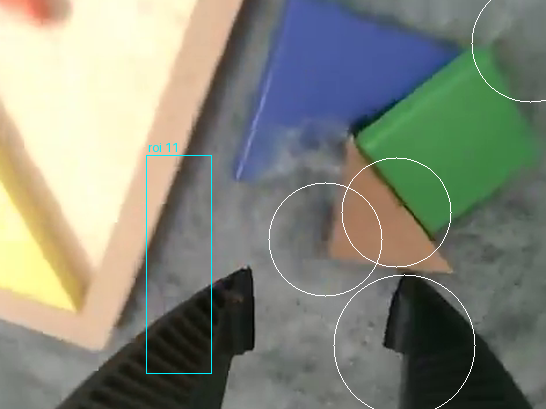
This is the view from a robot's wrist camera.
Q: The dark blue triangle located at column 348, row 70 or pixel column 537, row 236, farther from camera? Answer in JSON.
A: {"estimate": "pixel column 537, row 236"}
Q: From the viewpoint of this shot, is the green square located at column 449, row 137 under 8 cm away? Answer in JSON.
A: {"estimate": false}
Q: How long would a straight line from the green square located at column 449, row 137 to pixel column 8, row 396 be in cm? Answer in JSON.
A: {"estimate_cm": 14.6}
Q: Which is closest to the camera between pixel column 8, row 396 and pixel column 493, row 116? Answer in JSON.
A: {"estimate": "pixel column 493, row 116"}
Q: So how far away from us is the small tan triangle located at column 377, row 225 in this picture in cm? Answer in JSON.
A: {"estimate_cm": 13.7}
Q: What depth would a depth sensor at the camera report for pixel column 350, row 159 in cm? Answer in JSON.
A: {"estimate_cm": 13.1}
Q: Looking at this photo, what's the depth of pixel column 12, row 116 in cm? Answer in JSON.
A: {"estimate_cm": 13.5}
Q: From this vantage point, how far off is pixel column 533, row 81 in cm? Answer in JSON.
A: {"estimate_cm": 13.4}
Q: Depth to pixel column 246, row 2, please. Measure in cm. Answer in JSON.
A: {"estimate_cm": 12.9}
